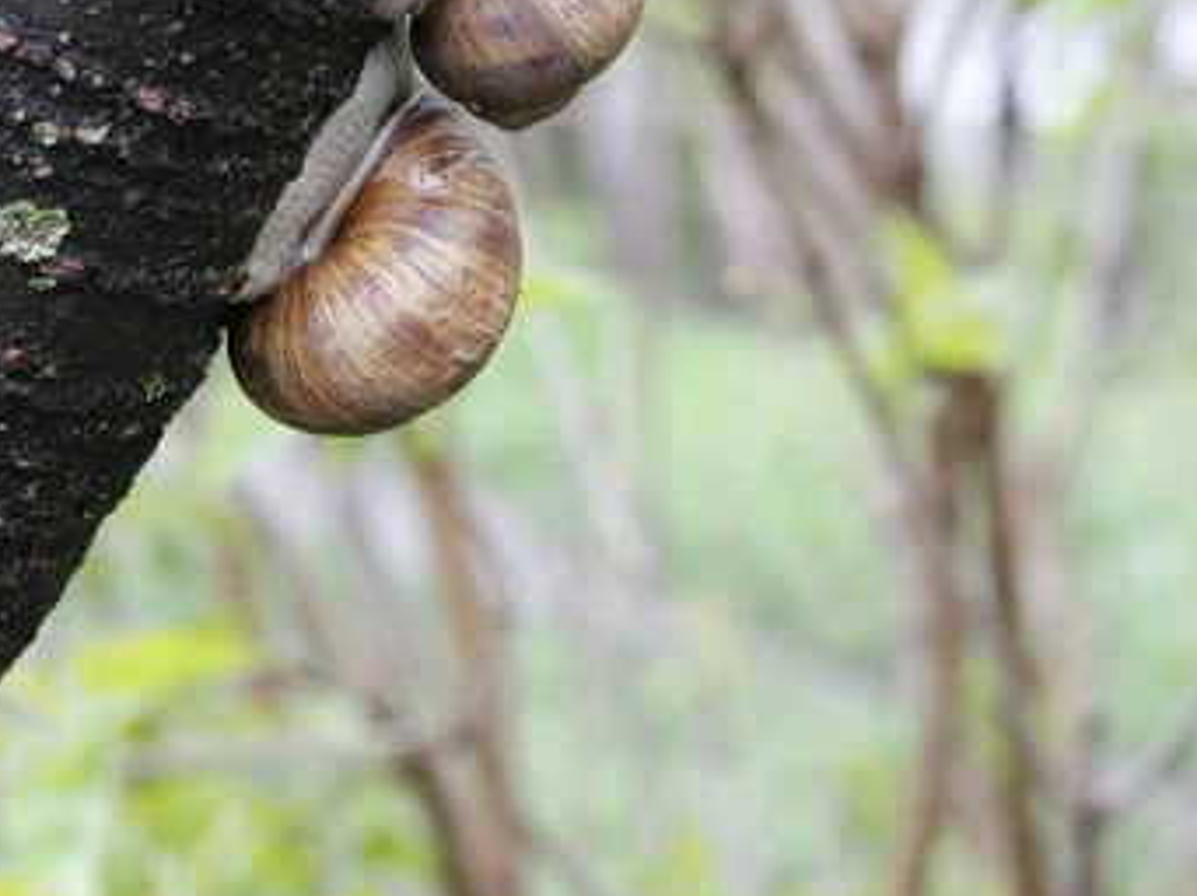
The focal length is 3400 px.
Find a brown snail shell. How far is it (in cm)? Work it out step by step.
Location: (390, 292)
Edges: (292, 428), (484, 152)
Size in the image = sqrt((484 - 292)^2 + (428 - 152)^2) = 336 px
Actual size: about 4.2 cm
Depth = focal length * actual size / size in the image = 3400 * 4.2 / 336 = 42.5 cm
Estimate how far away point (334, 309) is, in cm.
42.2
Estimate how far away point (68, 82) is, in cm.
36.7
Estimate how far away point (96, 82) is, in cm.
36.8
